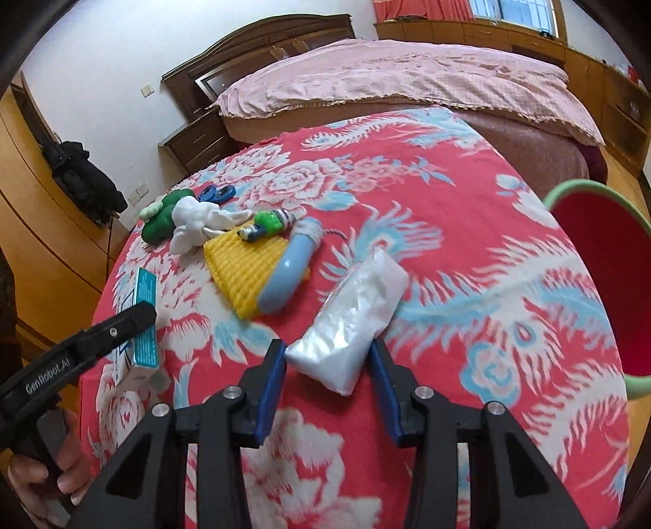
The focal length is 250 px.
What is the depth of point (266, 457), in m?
0.111
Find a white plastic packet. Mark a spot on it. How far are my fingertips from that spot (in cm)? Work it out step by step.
Where the fingertips would meet: at (328, 351), depth ≈ 12.9 cm
White plastic packet: at (330, 353), depth ≈ 10.6 cm
Ahead = object depth - fingertip depth = 10.6 - 12.9 = -2.3 cm
Right of the fingertips ≈ 0.1 cm
Down from the fingertips ≈ -0.6 cm
Total distance = √(ahead² + right² + down²) = √((-2.3)² + 0.1² + (-0.6)²) = 2.4 cm
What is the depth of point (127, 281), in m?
0.262
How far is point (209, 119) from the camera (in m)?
1.268
